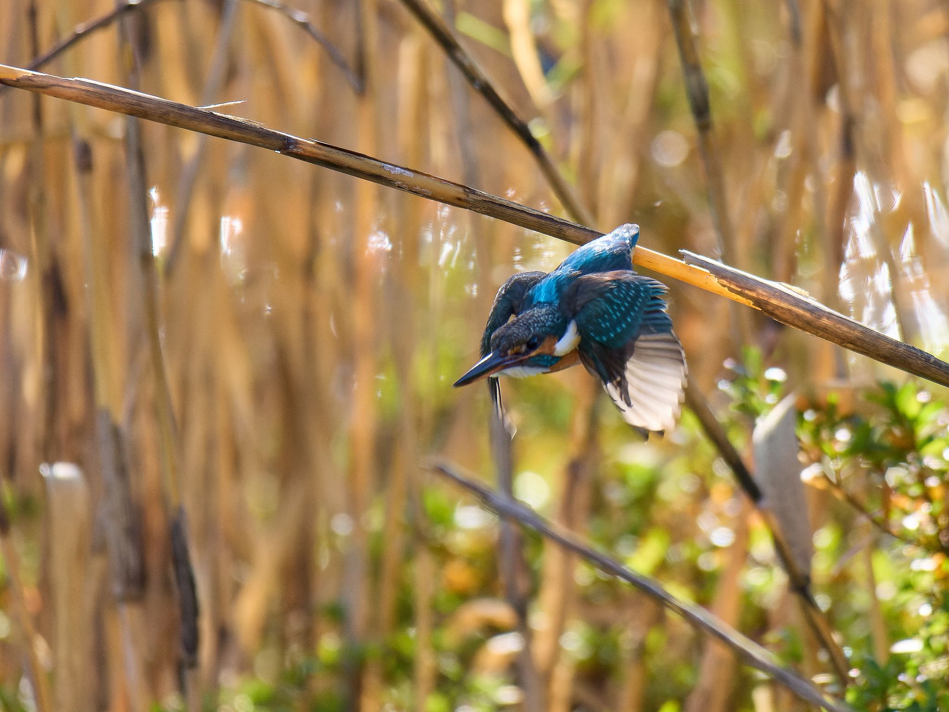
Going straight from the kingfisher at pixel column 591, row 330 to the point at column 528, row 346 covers 1.0 in.
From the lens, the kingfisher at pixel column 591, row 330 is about 20.1 in away.
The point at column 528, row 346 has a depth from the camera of 19.9 in.
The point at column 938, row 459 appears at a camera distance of 21.6 in.
